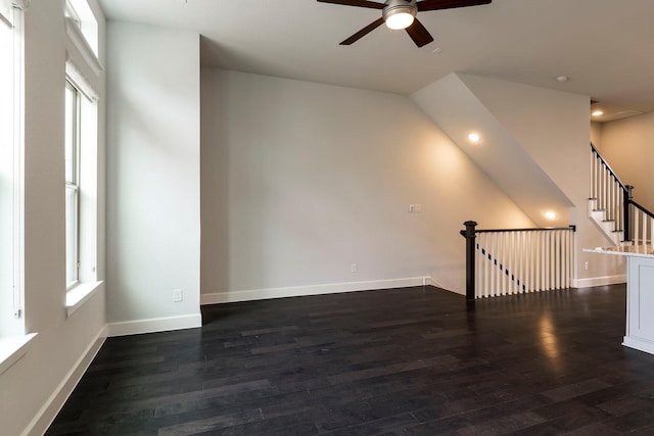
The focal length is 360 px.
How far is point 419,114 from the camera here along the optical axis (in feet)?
18.8

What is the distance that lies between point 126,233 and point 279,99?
104 inches

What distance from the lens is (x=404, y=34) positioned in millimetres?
3641

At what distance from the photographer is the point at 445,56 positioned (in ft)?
13.8

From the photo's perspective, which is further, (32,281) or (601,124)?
(601,124)

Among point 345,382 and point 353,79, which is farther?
point 353,79

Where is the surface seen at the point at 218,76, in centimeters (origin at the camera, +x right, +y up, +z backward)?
(-141, 184, -459)

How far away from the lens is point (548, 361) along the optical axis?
2797 millimetres

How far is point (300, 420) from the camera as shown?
6.68ft

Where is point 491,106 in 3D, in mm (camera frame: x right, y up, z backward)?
(2244, 1524, -4859)

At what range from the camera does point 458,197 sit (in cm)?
600

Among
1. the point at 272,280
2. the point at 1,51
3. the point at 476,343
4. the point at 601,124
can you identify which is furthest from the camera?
the point at 601,124

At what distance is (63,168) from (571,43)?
4.82 meters

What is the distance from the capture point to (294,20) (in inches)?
135

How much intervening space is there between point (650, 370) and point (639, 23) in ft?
10.3

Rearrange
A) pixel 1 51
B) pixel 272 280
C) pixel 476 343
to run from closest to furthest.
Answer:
1. pixel 1 51
2. pixel 476 343
3. pixel 272 280

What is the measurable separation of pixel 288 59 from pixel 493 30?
2257mm

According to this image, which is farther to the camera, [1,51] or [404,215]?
[404,215]

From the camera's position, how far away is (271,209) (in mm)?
4855

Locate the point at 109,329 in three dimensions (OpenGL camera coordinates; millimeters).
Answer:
(-2094, -1074, -3424)

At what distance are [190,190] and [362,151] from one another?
8.76ft

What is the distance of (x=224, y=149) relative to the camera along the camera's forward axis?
4621mm

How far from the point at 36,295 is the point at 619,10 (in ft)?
16.1
